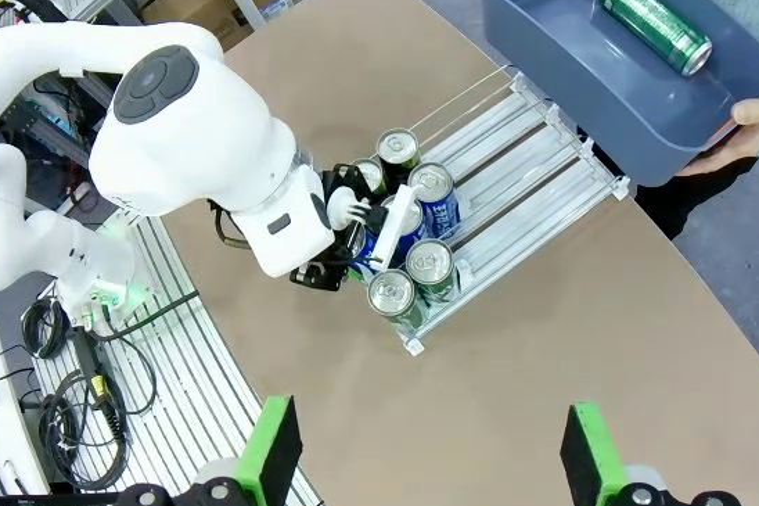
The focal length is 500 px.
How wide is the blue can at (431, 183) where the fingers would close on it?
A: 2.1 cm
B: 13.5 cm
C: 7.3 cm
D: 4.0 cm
D
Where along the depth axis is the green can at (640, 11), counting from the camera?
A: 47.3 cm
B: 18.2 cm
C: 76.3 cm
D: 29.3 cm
A
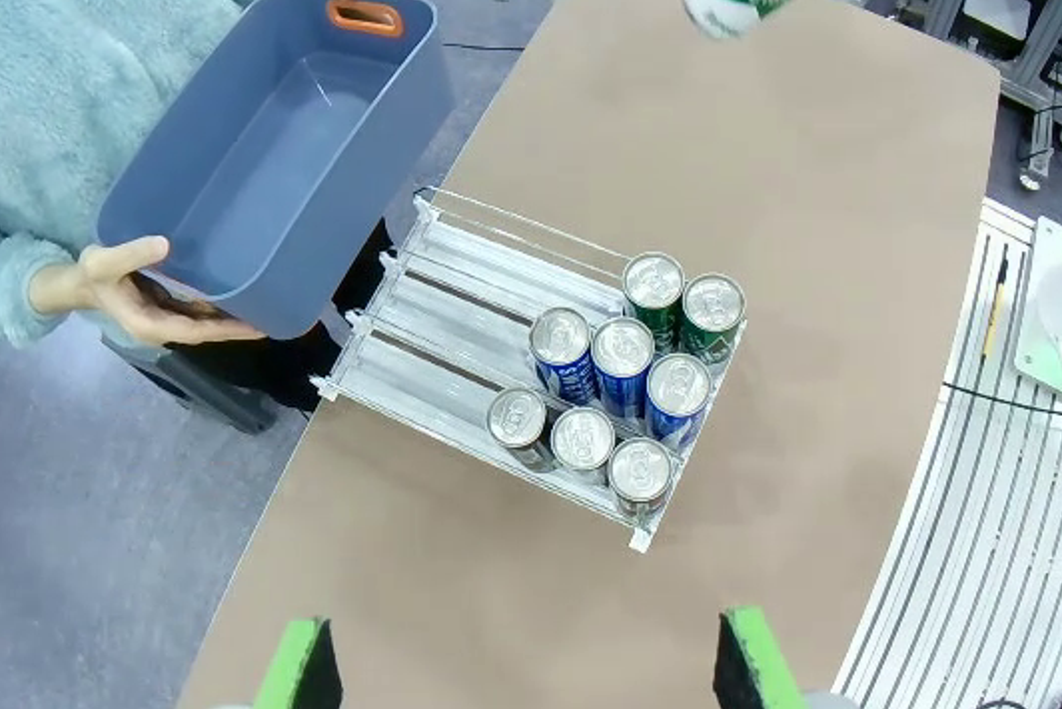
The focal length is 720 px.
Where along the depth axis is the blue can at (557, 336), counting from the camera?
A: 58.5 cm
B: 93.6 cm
A
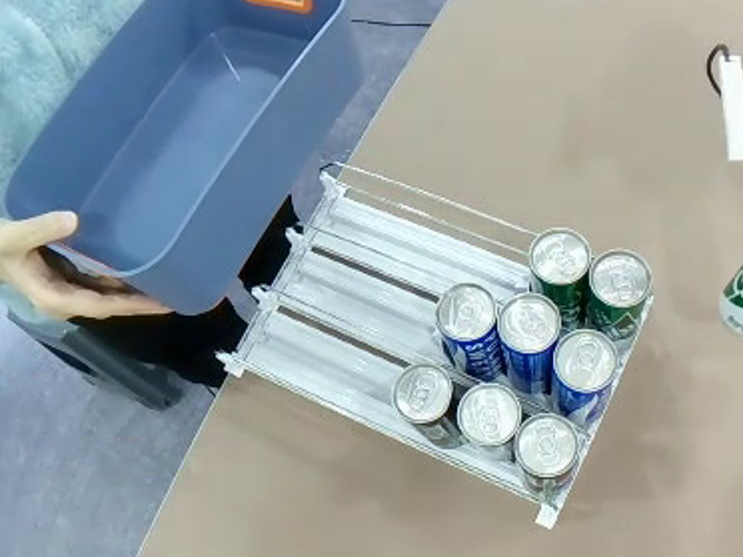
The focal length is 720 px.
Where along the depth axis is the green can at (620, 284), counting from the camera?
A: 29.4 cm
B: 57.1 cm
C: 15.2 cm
B
